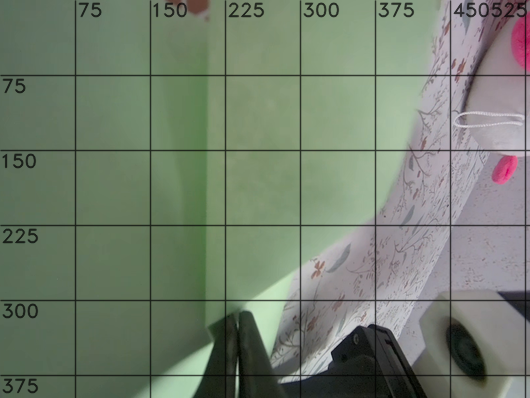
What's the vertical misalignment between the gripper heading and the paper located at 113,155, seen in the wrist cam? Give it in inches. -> up by 2.9
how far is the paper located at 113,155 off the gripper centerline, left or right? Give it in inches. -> left by 1.1
